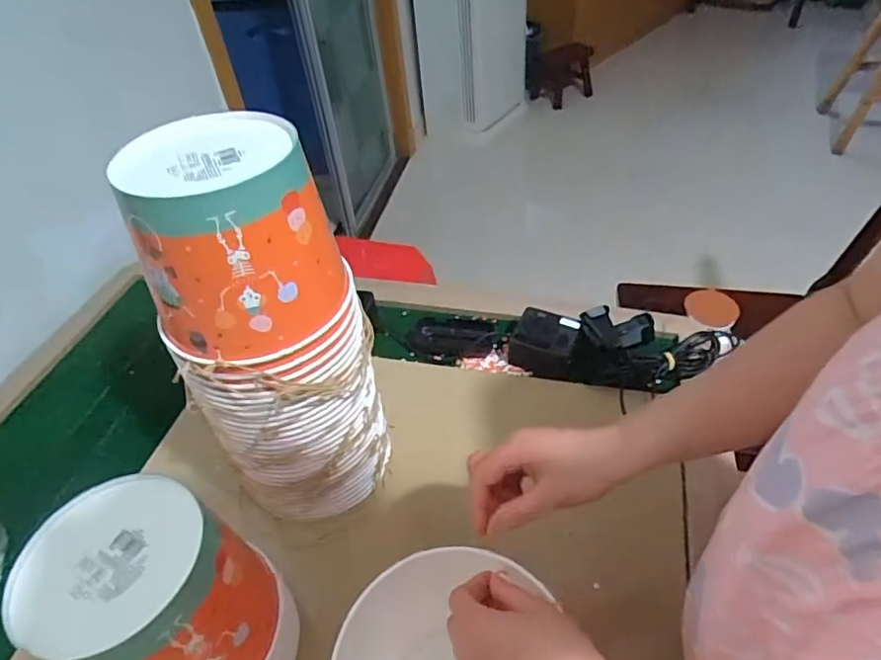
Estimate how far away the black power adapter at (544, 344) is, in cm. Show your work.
Endpoints: (509, 336), (575, 351)
Real size ≈ 8.8 cm
Size in pixels = √((575 − 509)² + (351 − 336)²) = 68 px
Focal length ≈ 580 px
Distance from the camera = focal length × real size ÷ size in pixels = 580 × 8.8 ÷ 68 = 75.1 cm
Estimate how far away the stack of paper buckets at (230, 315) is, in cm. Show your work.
Endpoints: (187, 118), (327, 518)
Real size ≈ 39.0 cm
Size in pixels = √((327 − 187)² + (518 − 118)²) = 424 px
Distance from the camera = focal length × real size ÷ size in pixels = 580 × 39.0 ÷ 424 = 53.3 cm
